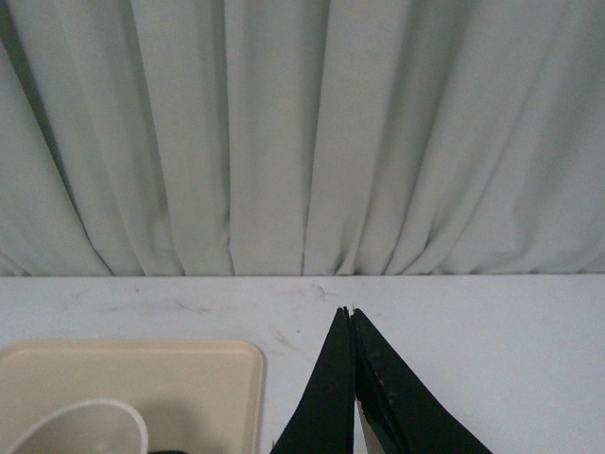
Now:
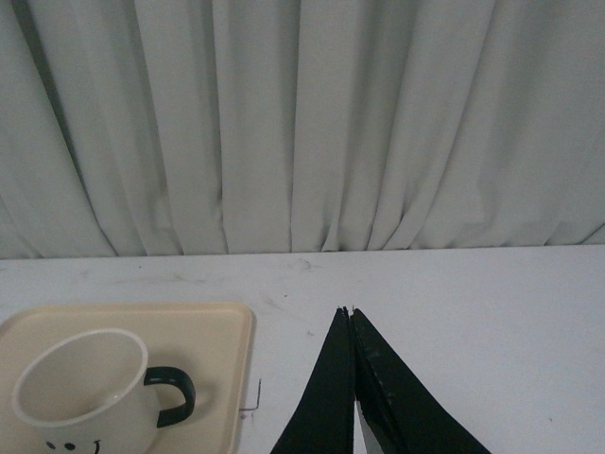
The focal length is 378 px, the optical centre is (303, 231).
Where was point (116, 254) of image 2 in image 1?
[111, 274]
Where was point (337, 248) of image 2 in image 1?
[353, 271]
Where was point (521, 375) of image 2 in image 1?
[566, 440]
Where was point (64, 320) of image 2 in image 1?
[52, 357]
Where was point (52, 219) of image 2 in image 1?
[38, 238]
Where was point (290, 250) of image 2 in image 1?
[302, 273]
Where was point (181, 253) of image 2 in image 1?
[183, 274]
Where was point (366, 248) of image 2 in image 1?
[384, 272]
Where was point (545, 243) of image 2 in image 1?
[578, 271]
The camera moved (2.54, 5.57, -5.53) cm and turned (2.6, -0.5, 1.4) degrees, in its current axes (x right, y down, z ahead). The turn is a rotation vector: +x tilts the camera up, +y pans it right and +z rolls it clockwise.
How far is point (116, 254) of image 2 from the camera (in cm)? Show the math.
Same point in image 1: (111, 274)
Lens distortion: small
With the camera's turn undone = (111, 274) rotated by (-2.6, 0.5, -1.4) degrees = (115, 296)
Parallax in y = 296 - 254 = 42 px
Pixels from centre = 296 - 231 = 65 px
Depth = (focal length * move down - pixels from centre * move ahead) / parallax = (378 * 5.57 - 65 * (-5.53)) / 42 = (2105.46 - (-359.45)) / 42 = 2464.91 / 42 = 58.7 cm
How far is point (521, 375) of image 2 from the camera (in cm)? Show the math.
Same point in image 1: (566, 440)
Lens distortion: small
With the camera's turn undone = (566, 440) rotated by (-2.6, 0.5, -1.4) degrees = (583, 458)
Parallax in y = 458 - 375 = 83 px
Pixels from centre = 458 - 231 = 227 px
Depth = (focal length * move down - pixels from centre * move ahead) / parallax = (378 * 5.57 - 227 * (-5.53)) / 83 = (2105.46 - (-1255.31)) / 83 = 3360.77 / 83 = 40.5 cm
